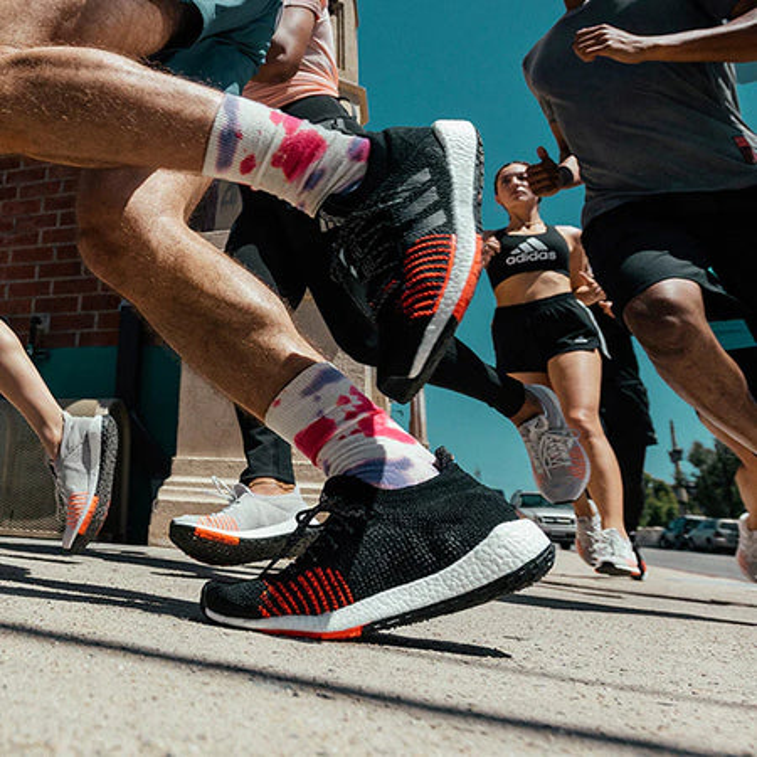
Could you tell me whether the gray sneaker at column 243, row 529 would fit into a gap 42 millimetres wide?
no
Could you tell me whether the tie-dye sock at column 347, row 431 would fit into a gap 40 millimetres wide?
no
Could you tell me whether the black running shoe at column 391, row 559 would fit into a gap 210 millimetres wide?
yes
